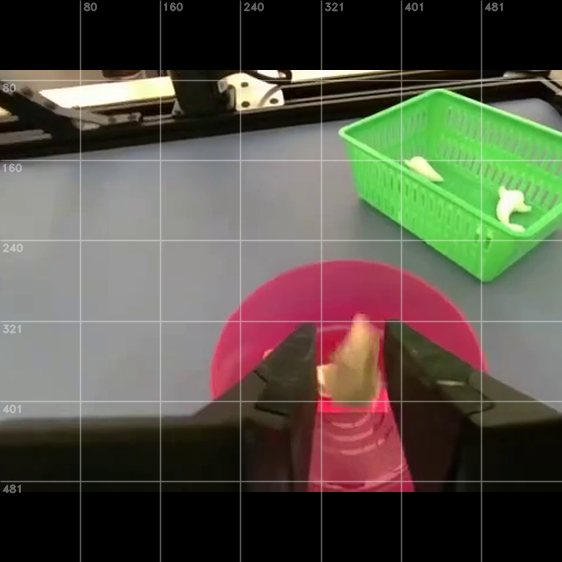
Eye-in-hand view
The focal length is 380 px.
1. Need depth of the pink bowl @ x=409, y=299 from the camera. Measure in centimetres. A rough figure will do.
The depth is 20 centimetres.
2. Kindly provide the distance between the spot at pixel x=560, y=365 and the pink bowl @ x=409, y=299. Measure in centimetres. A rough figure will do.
About 9 centimetres apart.
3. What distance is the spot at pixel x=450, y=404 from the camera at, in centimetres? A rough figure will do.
It's about 6 centimetres away.
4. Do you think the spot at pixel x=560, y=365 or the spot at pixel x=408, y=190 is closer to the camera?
the spot at pixel x=560, y=365
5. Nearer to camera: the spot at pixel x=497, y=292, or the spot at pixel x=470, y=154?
The spot at pixel x=497, y=292 is nearer the lens.
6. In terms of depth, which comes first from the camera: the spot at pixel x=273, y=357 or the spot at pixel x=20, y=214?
The spot at pixel x=273, y=357 sits closer.
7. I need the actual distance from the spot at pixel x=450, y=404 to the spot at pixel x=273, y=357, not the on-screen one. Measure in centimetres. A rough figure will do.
Straight line: 4 centimetres.
